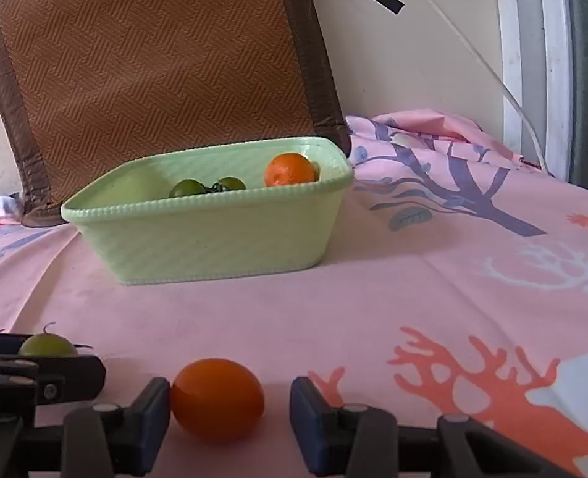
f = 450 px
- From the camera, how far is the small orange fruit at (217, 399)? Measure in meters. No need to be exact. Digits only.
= 0.13
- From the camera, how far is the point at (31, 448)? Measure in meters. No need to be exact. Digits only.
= 0.07
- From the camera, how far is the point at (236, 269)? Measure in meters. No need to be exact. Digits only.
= 0.26
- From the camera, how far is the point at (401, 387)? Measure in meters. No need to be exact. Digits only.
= 0.17
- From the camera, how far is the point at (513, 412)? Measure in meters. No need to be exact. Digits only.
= 0.15
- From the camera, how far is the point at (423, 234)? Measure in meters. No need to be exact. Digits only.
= 0.29
